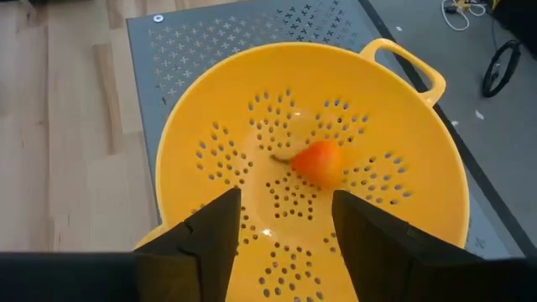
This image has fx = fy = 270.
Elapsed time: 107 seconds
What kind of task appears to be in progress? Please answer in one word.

Picking

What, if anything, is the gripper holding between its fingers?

The gripper does not appear to be holding anything.

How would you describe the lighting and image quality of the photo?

The scene is adequately lit, although the image is slightly soft and low in resolution.

In end-effector terms, how much left/right and up/down until the tool tip points at the yellow colander at (219, 143) (metres)? Roughly is fine. Answer in JSON. Use signs: + is right and up.

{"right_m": -0.04, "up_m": 0.00}

Is the small orange-red fruit at (317, 164) positioned less than 0.056 metres from the arm's fingertips? Answer in JSON.

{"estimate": false}

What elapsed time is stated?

107 seconds

